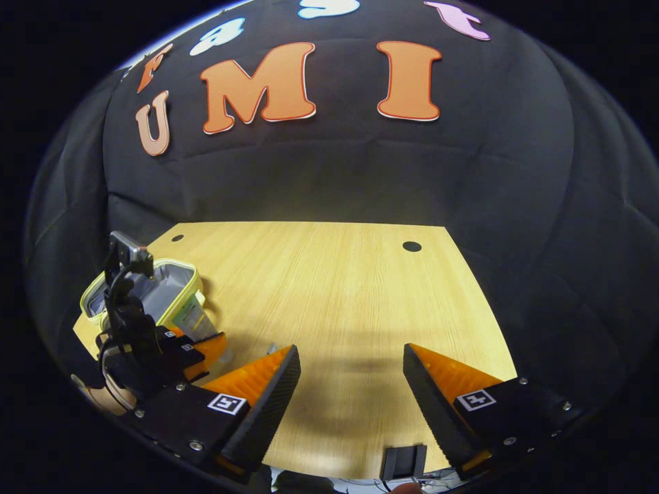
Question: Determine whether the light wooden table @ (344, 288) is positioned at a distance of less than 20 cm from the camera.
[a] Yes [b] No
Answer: b

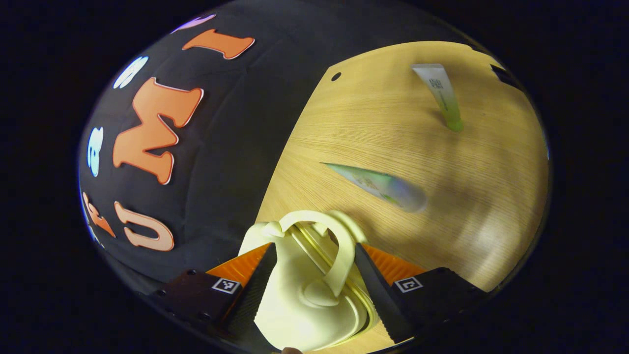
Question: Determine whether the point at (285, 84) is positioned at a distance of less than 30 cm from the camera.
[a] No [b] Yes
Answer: a

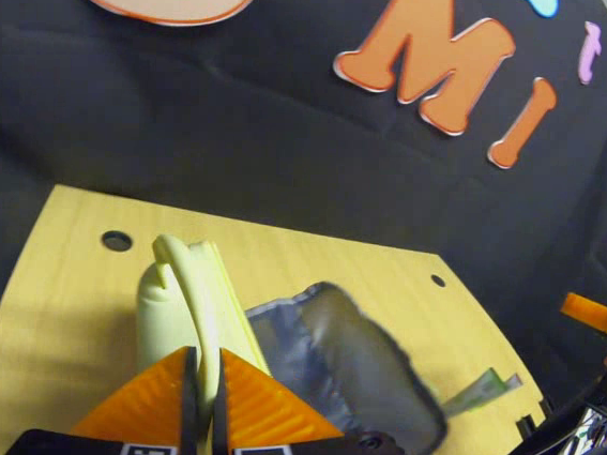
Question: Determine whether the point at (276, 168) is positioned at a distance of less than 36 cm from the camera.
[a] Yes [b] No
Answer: b

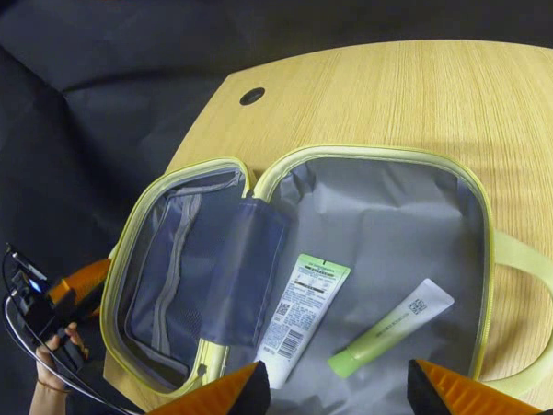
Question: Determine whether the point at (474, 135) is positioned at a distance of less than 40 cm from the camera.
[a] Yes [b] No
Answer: a

